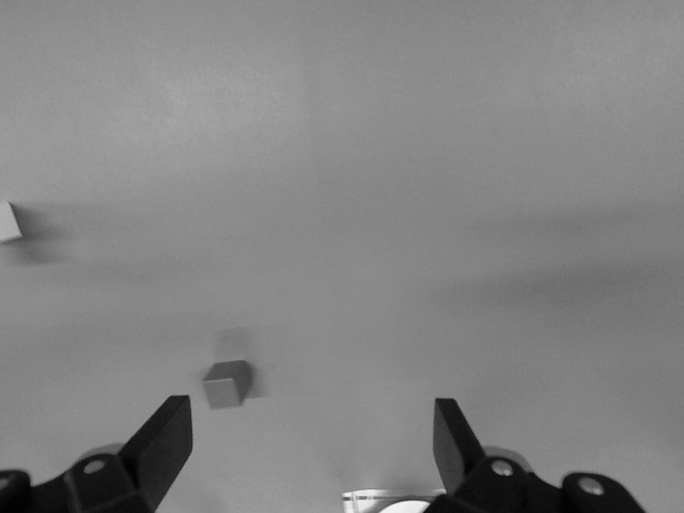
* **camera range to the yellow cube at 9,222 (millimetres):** 573
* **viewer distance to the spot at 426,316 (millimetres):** 574
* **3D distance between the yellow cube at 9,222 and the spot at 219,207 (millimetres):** 302
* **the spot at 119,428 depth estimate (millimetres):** 668
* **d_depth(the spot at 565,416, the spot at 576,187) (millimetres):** 87
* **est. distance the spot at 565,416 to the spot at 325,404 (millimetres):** 353
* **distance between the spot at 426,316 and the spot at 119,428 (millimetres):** 528
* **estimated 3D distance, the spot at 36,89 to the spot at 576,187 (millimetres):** 700
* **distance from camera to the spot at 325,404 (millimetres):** 625
